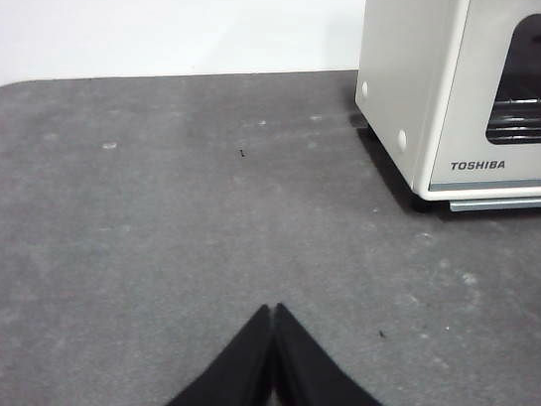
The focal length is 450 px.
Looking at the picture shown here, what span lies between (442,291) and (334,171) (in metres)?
0.176

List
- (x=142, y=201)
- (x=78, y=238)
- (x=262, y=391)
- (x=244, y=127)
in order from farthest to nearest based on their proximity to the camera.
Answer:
(x=244, y=127)
(x=142, y=201)
(x=78, y=238)
(x=262, y=391)

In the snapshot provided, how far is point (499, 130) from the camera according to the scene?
32.0 cm

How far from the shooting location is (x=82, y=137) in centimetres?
50.8

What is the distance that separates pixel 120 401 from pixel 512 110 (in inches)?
12.05

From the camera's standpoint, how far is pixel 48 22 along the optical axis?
2.136 ft

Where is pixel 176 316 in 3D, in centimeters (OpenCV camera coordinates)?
(-5.9, 7.1, 28.2)

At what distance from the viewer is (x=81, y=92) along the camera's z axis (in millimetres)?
636

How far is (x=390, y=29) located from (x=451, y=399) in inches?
11.55

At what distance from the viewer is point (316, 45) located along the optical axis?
709mm

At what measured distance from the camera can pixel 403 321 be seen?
0.914 ft

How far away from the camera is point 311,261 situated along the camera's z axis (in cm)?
32.6

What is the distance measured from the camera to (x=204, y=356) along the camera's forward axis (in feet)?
0.841

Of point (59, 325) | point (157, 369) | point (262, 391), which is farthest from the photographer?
point (59, 325)

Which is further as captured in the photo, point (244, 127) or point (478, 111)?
point (244, 127)

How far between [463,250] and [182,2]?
0.530 m

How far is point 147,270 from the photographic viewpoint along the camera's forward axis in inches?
12.57

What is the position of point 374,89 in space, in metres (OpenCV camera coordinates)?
(0.101, -0.110, 0.438)

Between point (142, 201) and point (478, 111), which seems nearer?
point (478, 111)

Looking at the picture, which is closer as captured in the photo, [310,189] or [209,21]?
[310,189]

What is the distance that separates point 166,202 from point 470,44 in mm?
262

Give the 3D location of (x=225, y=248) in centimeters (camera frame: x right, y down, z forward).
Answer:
(-3.4, 3.4, 33.9)

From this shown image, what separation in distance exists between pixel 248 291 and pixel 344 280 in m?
0.067
